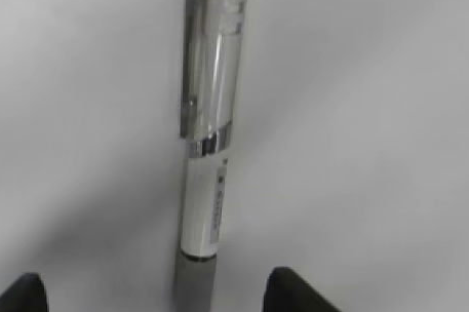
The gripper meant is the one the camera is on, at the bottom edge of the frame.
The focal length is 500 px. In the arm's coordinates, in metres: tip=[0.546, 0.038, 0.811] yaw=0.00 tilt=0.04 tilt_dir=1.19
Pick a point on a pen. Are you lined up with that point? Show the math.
Pen: at (217, 0)
Where the gripper would land: (154, 236)
Offset right in the image ≈ 0.016 m
Offset up in the image ≈ 0.068 m
Image right, in the arm's axes = (cos(yaw), sin(yaw)) = (cos(0.00), sin(0.00)) = (1.000, 0.000)
Image up, in the arm's axes = (-sin(yaw), cos(yaw)) = (0.000, 1.000)
Move = offset right * image right + offset up * image up = 0.016 * (1.000, 0.000) + 0.068 * (0.000, 1.000) = (0.016, 0.068) m
Target = tip + move = (0.546, 0.038) + (0.016, 0.068) = (0.562, 0.106) m
Length of the move = sqrt(0.016^2 + 0.068^2) = 0.070 m
Lined up (within 0.02 m)? 0.070 >= 0.02, so no
